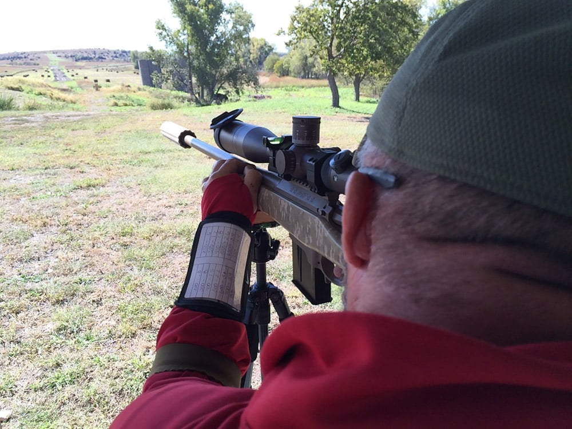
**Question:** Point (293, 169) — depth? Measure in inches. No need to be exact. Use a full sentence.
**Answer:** From where the picture was taken, point (293, 169) is about 30 in away.

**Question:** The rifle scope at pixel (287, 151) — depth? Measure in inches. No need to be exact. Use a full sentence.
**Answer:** From where the picture was taken, the rifle scope at pixel (287, 151) is about 30 in away.

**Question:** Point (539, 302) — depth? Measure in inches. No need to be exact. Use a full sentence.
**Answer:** From where the picture was taken, point (539, 302) is about 15 in away.

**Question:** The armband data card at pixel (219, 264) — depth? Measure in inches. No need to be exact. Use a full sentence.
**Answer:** From where the picture was taken, the armband data card at pixel (219, 264) is about 26 in away.

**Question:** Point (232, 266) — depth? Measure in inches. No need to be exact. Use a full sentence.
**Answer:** From where the picture was taken, point (232, 266) is about 27 in away.

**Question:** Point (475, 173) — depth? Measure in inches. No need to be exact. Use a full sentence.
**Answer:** From where the picture was taken, point (475, 173) is about 15 in away.

